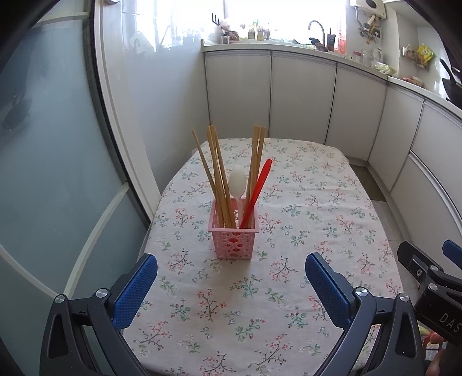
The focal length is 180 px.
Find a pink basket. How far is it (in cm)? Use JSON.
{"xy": [233, 243], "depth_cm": 29.2}
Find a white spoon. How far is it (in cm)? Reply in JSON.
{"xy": [236, 182], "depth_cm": 29.4}
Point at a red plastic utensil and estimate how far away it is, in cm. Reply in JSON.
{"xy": [267, 166], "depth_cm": 27.2}
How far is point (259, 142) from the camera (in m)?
0.278
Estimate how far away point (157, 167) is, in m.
0.622
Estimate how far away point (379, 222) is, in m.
0.370
